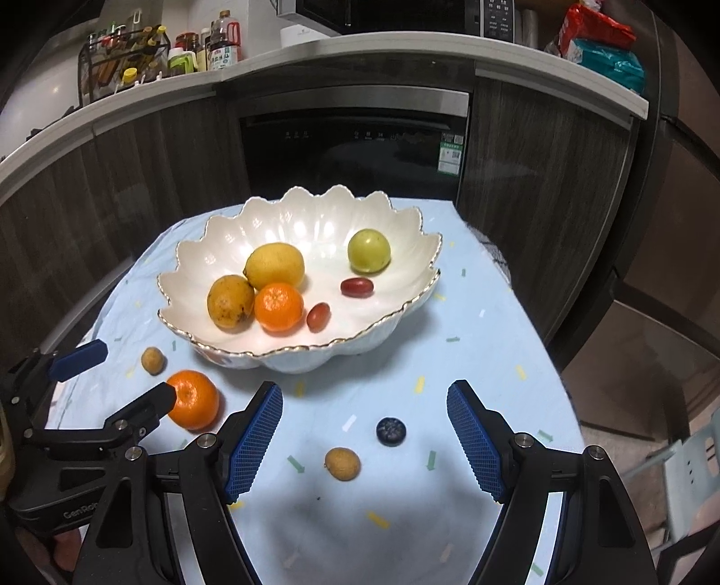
[request] Compute the depth of point <272, 307> in camera coordinates. In inches, please. No need to be exact. Leave out the unit.
[reply] 9
[request] Say which is more distant from the camera: point <234, 379> or the white scalloped bowl @ <315, 216>.
[reply] white scalloped bowl @ <315, 216>
[request] I need to know if point <352, 116> is closer than 33 inches to the camera. (yes/no)
[reply] yes
[request] The blueberry @ <390, 431> — depth, in inches? No need to be exact. Leave out the unit.
[reply] 7
[request] how far away is the blueberry @ <390, 431> from the white scalloped bowl @ <315, 216>
In inches, please. No need to be exact. Leave out the unit.
[reply] 11
[request] Say whether point <520, 231> sits closer to the lens than point <285, 167> does. (yes/no)
[reply] yes
[request] quick check: point <304, 194> or point <578, 226> closer to cam?
[reply] point <304, 194>
